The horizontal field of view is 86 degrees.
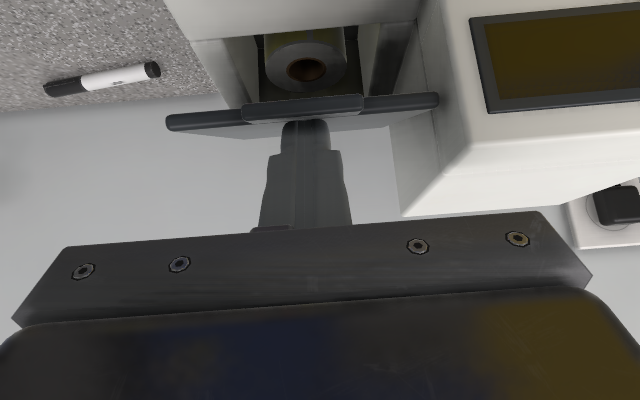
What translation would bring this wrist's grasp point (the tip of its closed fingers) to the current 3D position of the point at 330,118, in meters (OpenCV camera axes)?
(0.011, -0.010, 0.000)

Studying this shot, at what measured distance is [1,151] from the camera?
0.441 metres

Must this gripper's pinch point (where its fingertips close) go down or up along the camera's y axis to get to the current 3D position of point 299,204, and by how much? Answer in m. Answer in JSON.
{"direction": "down", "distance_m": 0.030}

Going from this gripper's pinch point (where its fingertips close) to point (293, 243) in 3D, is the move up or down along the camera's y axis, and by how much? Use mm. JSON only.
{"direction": "down", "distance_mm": 38}

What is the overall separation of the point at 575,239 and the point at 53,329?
45.4cm

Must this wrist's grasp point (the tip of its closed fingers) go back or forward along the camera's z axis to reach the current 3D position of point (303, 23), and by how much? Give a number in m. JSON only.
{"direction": "forward", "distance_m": 0.026}

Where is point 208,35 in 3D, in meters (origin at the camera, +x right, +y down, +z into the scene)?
(-0.062, -0.091, 0.191)

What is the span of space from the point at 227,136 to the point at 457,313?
0.673 feet

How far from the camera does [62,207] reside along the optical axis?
1.377 ft

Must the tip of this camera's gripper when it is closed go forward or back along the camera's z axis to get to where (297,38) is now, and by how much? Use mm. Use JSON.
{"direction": "forward", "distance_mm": 58}

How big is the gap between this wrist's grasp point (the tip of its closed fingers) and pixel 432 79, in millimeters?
72

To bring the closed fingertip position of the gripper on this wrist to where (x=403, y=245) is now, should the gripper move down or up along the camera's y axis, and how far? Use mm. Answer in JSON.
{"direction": "down", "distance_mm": 38}

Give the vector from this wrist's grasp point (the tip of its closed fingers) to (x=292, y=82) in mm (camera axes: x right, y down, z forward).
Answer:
(-15, -60, 98)

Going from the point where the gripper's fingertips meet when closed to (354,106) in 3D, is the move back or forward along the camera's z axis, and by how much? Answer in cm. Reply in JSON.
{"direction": "back", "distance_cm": 2.3}

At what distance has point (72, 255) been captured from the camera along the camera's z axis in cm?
7.8

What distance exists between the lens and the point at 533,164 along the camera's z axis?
16.4 centimetres

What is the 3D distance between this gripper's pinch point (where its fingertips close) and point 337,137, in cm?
27.0

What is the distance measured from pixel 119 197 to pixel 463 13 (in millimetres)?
415

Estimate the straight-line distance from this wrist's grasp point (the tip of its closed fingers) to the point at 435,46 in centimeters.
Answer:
7.7

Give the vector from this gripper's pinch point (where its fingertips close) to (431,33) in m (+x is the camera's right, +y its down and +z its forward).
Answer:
(0.061, -0.054, 0.009)
